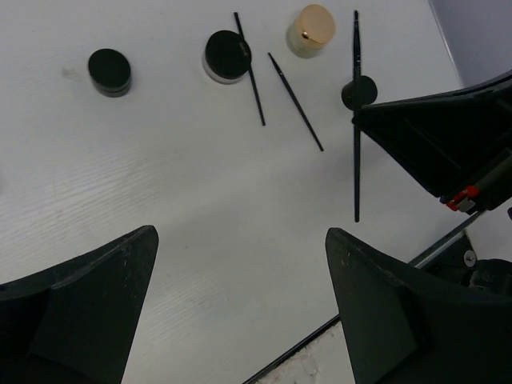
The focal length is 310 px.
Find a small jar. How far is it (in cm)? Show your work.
Position in the image: (110, 72)
Edge pixels: (91, 77), (130, 67)
Apparent size = √((130 − 91)² + (77 − 67)²) = 40 px
Real size ≈ 4.3 cm
Distance = focal length × real size ÷ apparent size = 310 × 4.3 ÷ 40 = 33.3 cm
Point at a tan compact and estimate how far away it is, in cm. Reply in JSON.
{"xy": [312, 30], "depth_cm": 42.0}
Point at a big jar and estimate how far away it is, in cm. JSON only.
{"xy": [228, 54], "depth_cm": 39.7}
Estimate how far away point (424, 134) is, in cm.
20.2
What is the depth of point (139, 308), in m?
0.129
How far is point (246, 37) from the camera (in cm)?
43.5
